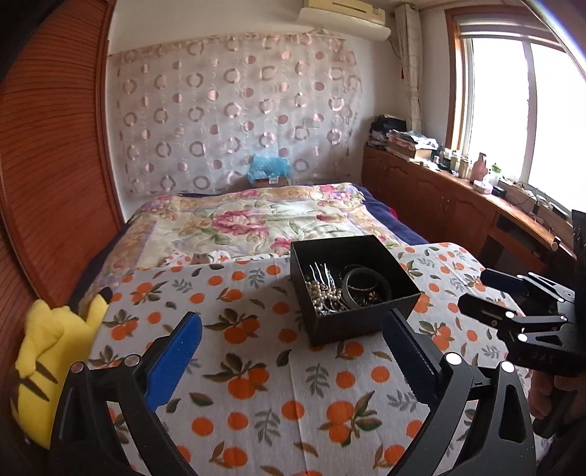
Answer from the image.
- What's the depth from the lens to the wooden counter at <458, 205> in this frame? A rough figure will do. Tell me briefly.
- It's 114 cm away.
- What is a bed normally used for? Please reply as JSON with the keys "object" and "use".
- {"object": "bed", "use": "sleeping or resting"}
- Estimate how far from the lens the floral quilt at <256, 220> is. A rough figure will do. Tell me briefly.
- Approximately 109 cm.
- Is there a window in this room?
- Yes, there is a bright window on the right.
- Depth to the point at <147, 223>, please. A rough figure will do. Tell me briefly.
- Around 97 cm.
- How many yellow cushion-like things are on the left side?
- Just one.
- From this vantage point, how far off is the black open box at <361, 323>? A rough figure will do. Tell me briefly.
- I'd say 22 cm.
